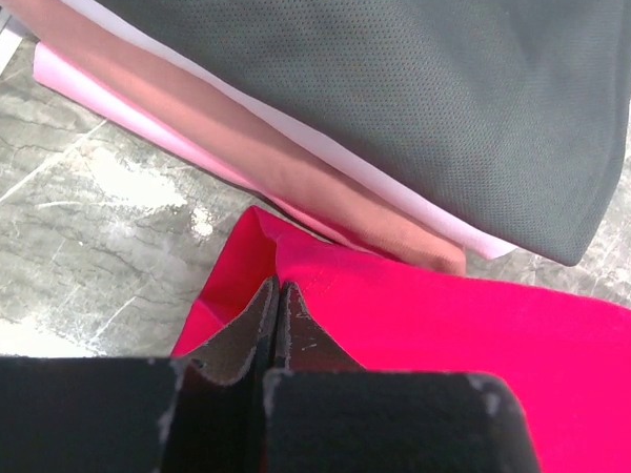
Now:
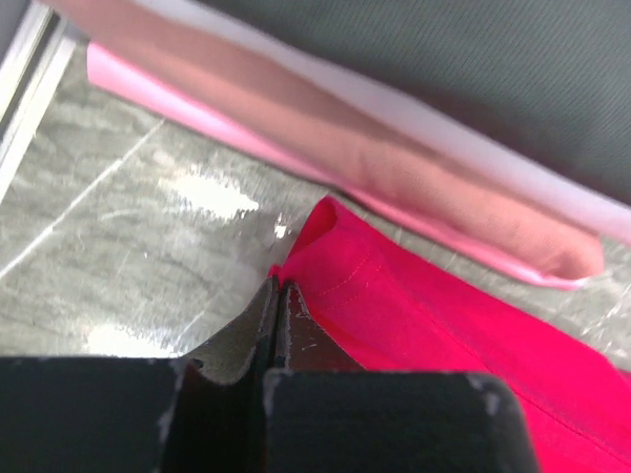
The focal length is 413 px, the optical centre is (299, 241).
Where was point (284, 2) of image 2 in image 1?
[227, 53]
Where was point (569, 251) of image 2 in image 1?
[442, 258]
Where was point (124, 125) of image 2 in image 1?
[66, 122]
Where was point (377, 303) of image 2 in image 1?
hidden
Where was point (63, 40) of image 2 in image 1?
[6, 31]
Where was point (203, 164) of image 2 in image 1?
[142, 164]
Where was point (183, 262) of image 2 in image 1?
[117, 252]
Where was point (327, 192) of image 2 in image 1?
[252, 198]
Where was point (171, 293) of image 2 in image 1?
[104, 280]
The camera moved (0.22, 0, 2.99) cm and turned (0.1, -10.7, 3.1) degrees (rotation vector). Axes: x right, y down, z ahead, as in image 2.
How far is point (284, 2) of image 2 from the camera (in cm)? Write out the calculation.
Match in image 1: (227, 53)
Lens distortion: small
Without the rotation = (227, 53) rotated by (-0.1, 10.7, -3.1) degrees = (295, 59)
Disparity in y = 59 − 2 = 57 px
Pixels from centre = 59 − 241 = -182 px
Depth = (focal length × move down − pixels from centre × move ahead) ÷ disparity = (413 × 0 − (-182) × 2.99) ÷ 57 = (0 − (-544.18)) ÷ 57 = 544.18 ÷ 57 = 9.5 cm
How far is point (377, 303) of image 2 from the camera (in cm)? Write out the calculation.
Match in image 1: hidden, so can't triangulate
Depth by eye ≈ 18.6 cm
